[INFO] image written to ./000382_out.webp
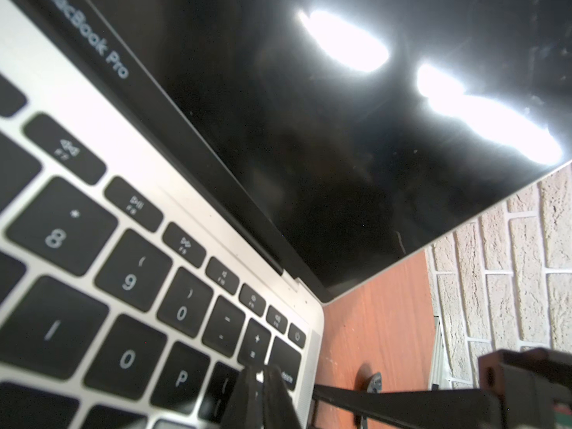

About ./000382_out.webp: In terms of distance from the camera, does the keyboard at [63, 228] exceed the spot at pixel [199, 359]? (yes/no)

no

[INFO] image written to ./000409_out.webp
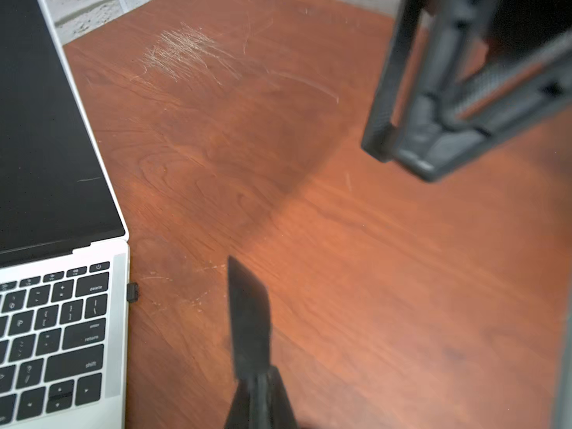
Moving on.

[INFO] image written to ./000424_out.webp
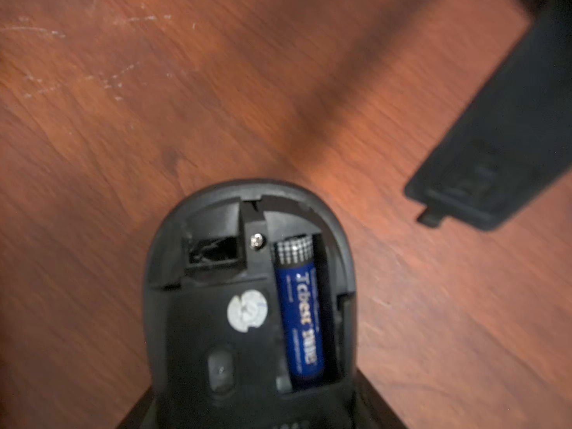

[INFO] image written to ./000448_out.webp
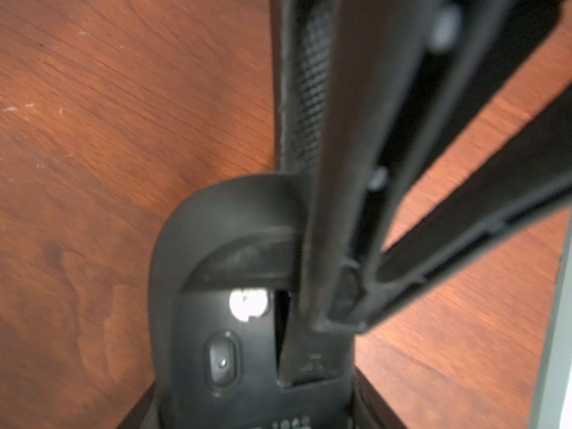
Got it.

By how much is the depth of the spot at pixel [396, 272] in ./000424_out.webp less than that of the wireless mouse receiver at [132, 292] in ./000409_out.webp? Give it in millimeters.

96 mm

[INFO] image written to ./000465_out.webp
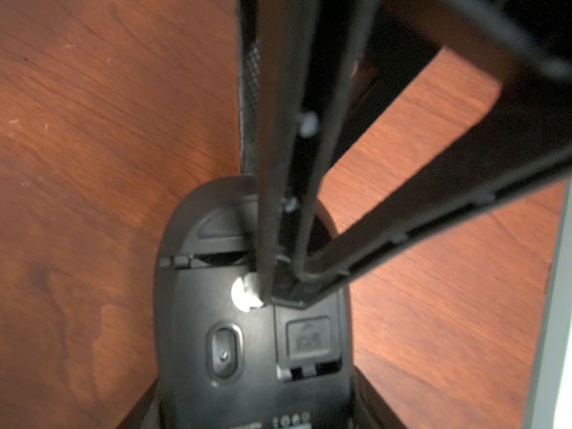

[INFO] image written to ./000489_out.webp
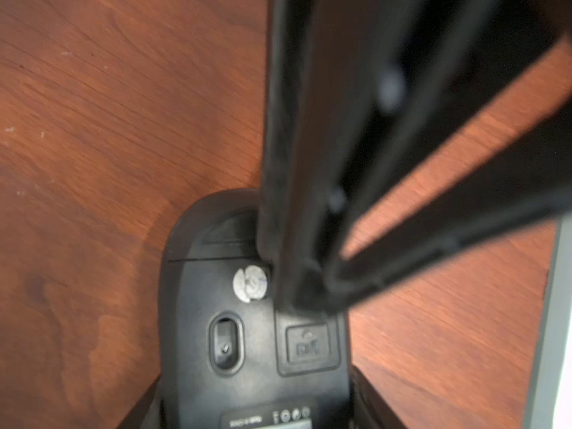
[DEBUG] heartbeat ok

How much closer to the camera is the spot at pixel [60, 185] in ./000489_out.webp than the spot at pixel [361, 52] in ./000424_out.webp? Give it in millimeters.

23 mm

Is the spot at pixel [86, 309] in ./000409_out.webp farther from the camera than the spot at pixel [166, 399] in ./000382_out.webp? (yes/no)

yes

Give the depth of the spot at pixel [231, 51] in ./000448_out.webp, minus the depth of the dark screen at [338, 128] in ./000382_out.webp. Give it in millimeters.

31 mm

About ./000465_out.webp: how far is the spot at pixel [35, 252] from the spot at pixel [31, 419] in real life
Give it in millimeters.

about 53 mm

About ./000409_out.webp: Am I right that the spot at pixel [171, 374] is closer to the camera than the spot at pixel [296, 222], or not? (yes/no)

yes

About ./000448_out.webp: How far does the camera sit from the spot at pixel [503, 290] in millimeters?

about 132 mm

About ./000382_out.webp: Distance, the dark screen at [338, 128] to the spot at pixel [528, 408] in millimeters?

about 130 mm

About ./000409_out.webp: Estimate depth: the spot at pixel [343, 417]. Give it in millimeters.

about 177 mm

